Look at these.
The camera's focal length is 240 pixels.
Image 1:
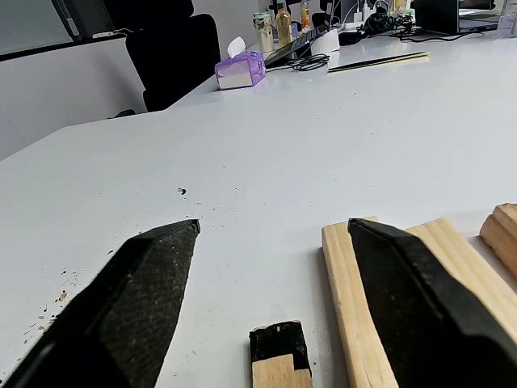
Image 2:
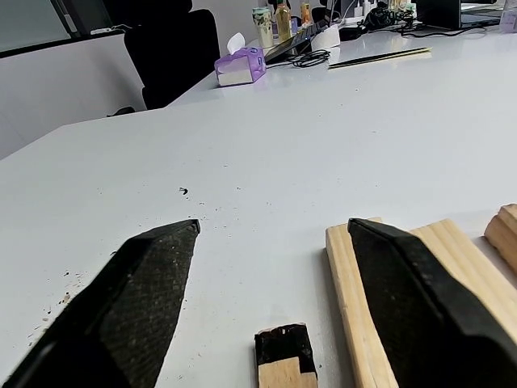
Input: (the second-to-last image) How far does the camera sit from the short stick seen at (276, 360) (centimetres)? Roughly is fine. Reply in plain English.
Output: Estimated at 11 centimetres.
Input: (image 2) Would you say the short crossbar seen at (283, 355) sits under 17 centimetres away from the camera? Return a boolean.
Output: true
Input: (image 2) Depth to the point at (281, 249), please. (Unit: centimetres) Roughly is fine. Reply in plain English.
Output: About 18 centimetres.
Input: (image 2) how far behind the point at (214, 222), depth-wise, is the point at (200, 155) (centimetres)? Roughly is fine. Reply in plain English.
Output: Around 12 centimetres deeper.
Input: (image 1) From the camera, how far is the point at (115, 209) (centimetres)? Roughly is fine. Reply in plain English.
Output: Roughly 26 centimetres from the viewpoint.
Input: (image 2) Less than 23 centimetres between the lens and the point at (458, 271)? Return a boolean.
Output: true
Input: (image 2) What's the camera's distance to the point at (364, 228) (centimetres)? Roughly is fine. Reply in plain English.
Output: The point at (364, 228) sits about 9 centimetres away.
